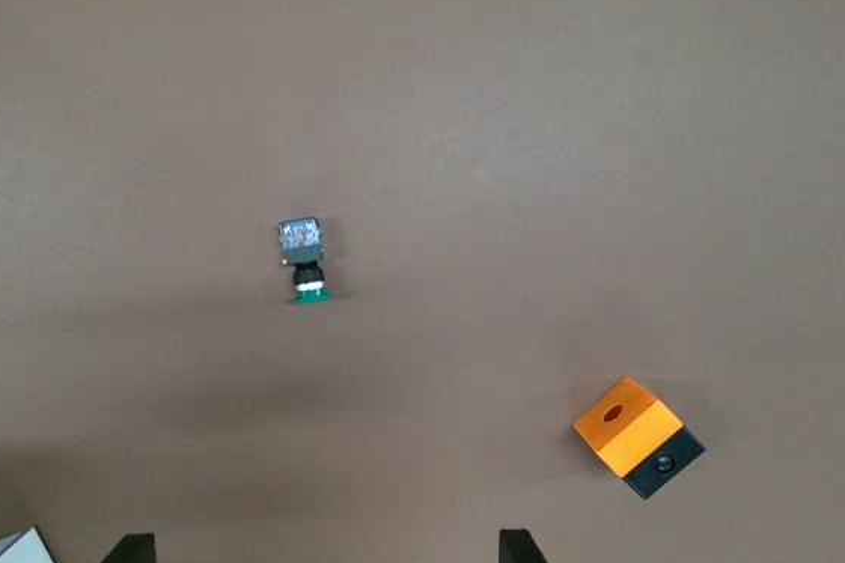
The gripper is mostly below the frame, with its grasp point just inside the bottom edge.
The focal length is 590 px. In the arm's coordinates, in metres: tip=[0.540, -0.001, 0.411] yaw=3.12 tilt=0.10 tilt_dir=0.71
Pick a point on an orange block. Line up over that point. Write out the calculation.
Orange block: pixel (637, 437)
Going straight down, the gripper lands at: (384, 311)
Gap right in the image ≈ 0.224 m
Gap up in the image ≈ -0.102 m
Image right, in the arm's axes = (cos(yaw), sin(yaw)) = (cos(3.12), sin(3.12)) = (-1.000, 0.022)
Image up, in the arm's axes = (-sin(yaw), cos(yaw)) = (-0.022, -1.000)
Move = gap right × image right + gap up × image up = 0.224 × (-1.000, 0.022) + (-0.102) × (-0.022, -1.000) = (-0.222, 0.107) m
Target = tip + move = (0.540, -0.001) + (-0.222, 0.107) = (0.318, 0.106) m
Length of the move = √((-0.222)² + 0.107²) = 0.246 m
Lined up to begin with (within 0.02 m)? 0.246 ≥ 0.02, so no
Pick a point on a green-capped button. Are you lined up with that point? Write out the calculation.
Green-capped button: pixel (308, 261)
Going straight down, the gripper lands at: (384, 311)
Gap right in the image ≈ -0.069 m
Gap up in the image ≈ 0.052 m
Image right, in the arm's axes = (cos(yaw), sin(yaw)) = (cos(3.12), sin(3.12)) = (-1.000, 0.022)
Image up, in the arm's axes = (-sin(yaw), cos(yaw)) = (-0.022, -1.000)
Move = gap right × image right + gap up × image up = -0.069 × (-1.000, 0.022) + 0.052 × (-0.022, -1.000) = (0.068, -0.054) m
Target = tip + move = (0.540, -0.001) + (0.068, -0.054) = (0.608, -0.055) m
Length of the move = √(0.068² + (-0.054)²) = 0.087 m
Lined up (within 0.02 m)? 0.087 ≥ 0.02, so no
